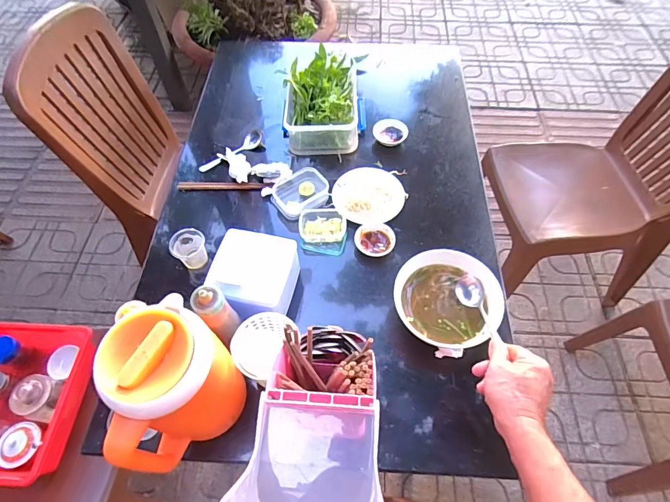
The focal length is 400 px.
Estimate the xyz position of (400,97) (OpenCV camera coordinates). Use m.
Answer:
(0.164, -0.388, 1.011)

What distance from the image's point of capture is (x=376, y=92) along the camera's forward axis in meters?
1.018

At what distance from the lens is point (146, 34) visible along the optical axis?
5.144 ft

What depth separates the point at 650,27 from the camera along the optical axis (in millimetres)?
2021

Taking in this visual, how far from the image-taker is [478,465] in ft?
1.951

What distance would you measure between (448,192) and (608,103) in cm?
147.6

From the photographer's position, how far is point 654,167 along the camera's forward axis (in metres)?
1.084

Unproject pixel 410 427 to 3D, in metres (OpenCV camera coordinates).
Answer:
(0.118, 0.278, 0.629)

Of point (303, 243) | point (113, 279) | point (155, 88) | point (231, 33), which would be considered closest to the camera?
point (303, 243)

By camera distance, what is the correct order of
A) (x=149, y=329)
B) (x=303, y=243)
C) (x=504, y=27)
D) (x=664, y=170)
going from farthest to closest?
(x=504, y=27)
(x=664, y=170)
(x=303, y=243)
(x=149, y=329)

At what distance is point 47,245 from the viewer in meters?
1.560

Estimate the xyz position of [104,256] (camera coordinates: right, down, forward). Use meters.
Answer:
(-0.871, 0.020, 1.512)

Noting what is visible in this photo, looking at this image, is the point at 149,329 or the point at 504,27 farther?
the point at 504,27

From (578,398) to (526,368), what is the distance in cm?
100.5

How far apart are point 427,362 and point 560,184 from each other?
2.609ft

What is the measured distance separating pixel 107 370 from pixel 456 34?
7.451ft

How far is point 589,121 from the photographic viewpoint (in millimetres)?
1750

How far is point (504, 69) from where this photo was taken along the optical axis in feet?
6.479

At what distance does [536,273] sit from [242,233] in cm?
120.8

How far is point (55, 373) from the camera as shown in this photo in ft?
2.892

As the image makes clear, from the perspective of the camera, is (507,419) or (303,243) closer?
(507,419)

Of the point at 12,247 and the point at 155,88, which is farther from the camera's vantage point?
the point at 155,88

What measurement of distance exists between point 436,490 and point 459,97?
109.2cm
